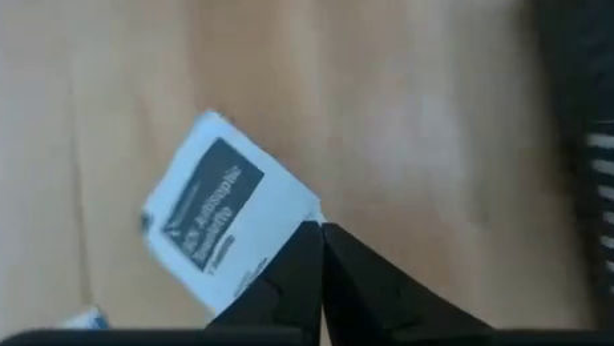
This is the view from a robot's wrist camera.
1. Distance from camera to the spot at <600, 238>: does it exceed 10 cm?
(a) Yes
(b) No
a
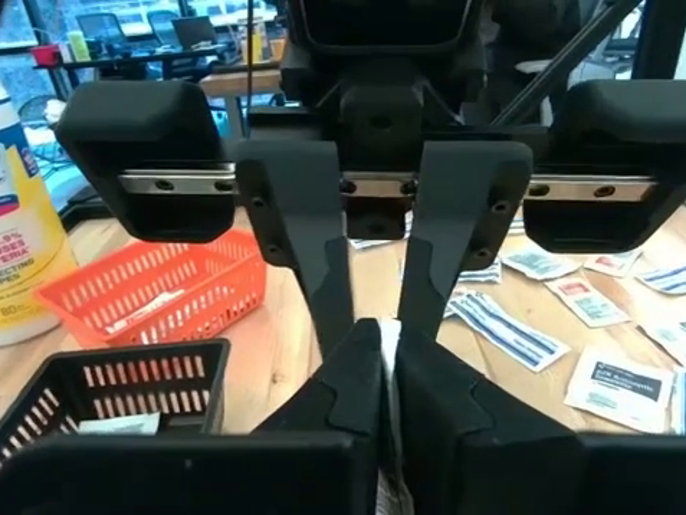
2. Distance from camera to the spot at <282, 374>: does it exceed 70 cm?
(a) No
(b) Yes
a
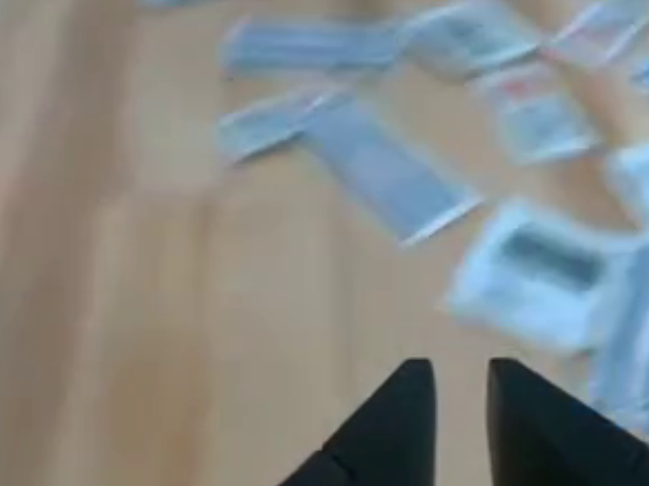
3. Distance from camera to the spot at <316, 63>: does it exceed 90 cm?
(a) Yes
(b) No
b
